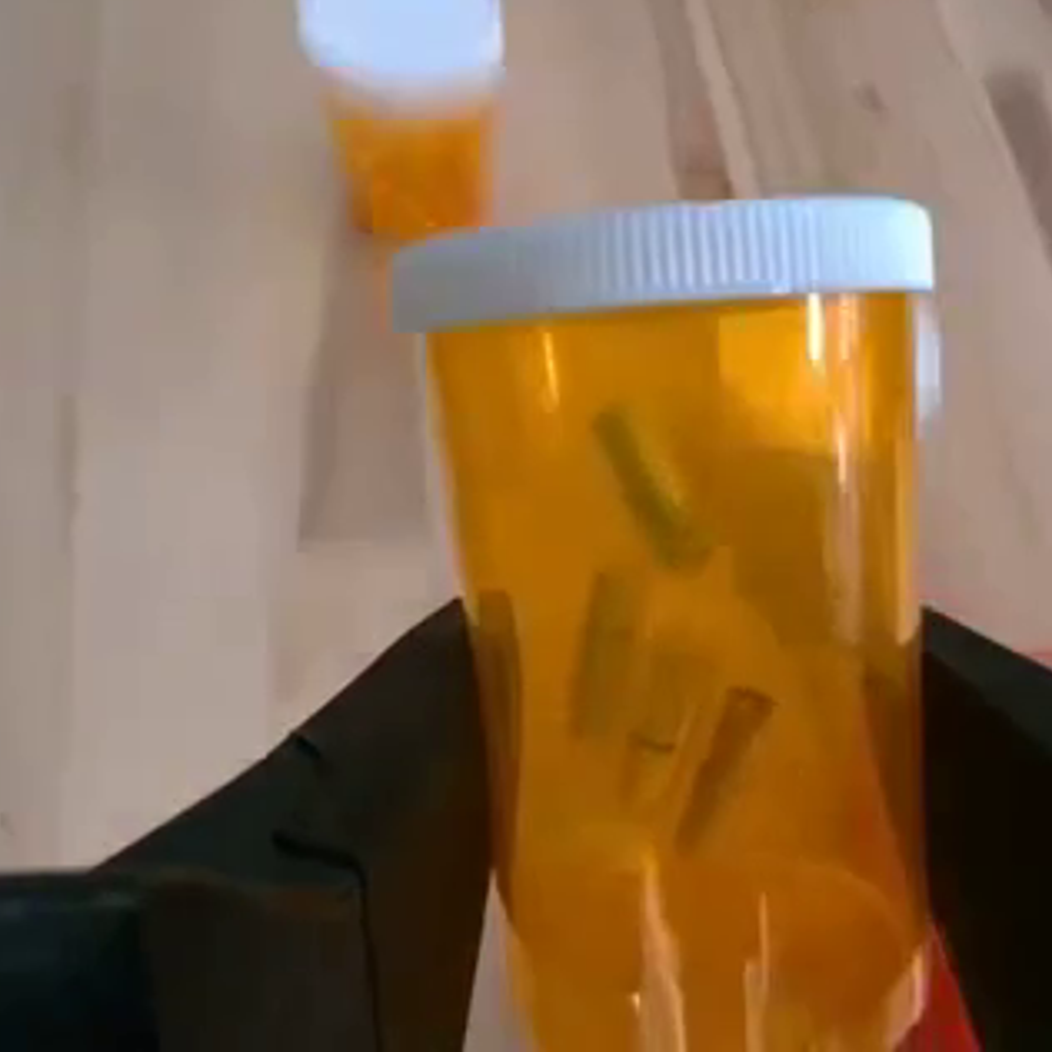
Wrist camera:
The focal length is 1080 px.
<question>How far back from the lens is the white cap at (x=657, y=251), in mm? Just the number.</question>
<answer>73</answer>
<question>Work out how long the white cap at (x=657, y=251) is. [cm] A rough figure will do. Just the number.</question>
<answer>4</answer>
